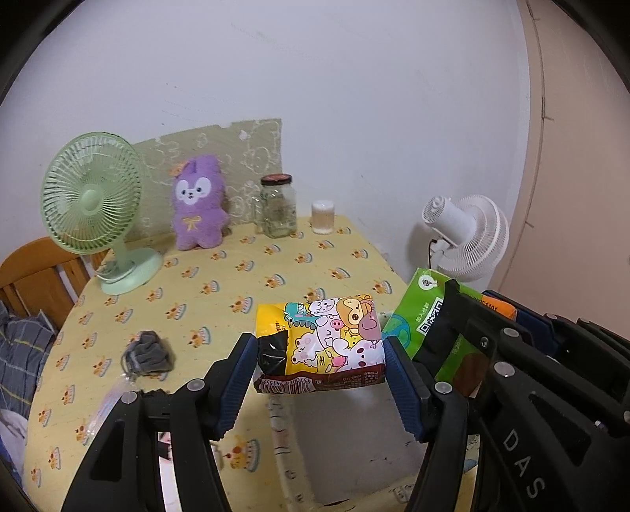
Compared with the cartoon-printed snack bag seen at column 320, row 343, the small white cup seen at column 322, row 213 is farther from the lens by 43.3 cm.
Along the camera's viewing axis, the open fabric box seen at column 354, row 441 is 19.4 cm out.
From where the picture was taken, the grey pouch seen at column 150, row 353 is about 23.6 cm away.
The estimated distance from the open fabric box seen at column 354, row 441 to the yellow-clothed table seen at column 276, row 272 is 32.1 cm.
The purple plush bunny seen at column 199, row 203 has a depth from the camera of 47.7 cm.
